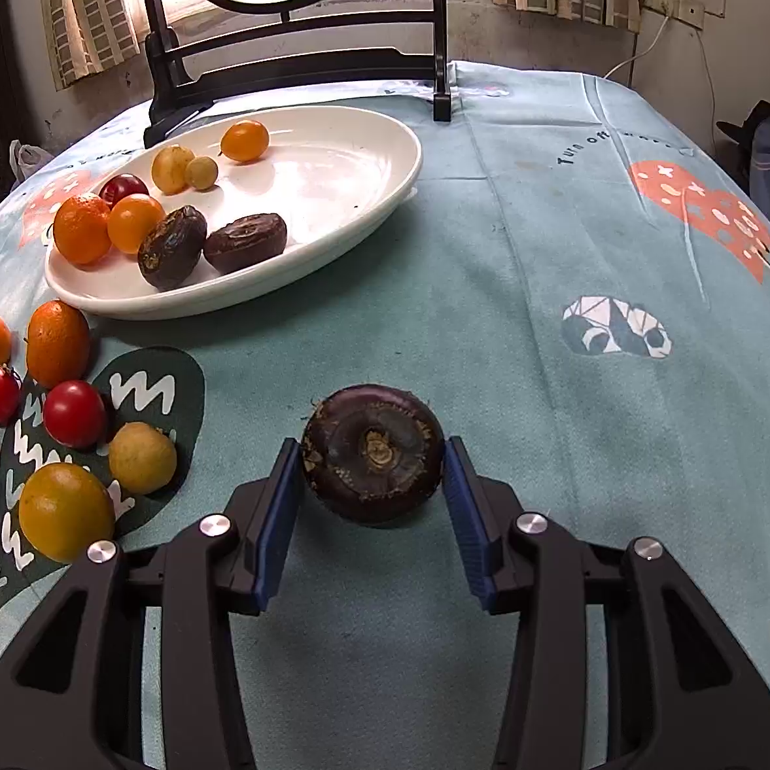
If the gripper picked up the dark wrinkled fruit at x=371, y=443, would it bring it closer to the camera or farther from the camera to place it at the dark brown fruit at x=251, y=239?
farther

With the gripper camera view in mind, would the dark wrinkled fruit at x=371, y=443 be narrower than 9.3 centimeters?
yes

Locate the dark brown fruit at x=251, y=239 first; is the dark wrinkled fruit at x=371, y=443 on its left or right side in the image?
right

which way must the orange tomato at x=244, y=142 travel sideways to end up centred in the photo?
right

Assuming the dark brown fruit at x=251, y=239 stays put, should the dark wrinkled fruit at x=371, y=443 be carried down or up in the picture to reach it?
up

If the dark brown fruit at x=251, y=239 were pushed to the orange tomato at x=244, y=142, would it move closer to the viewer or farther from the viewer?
farther

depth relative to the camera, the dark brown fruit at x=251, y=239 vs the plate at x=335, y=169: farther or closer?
closer

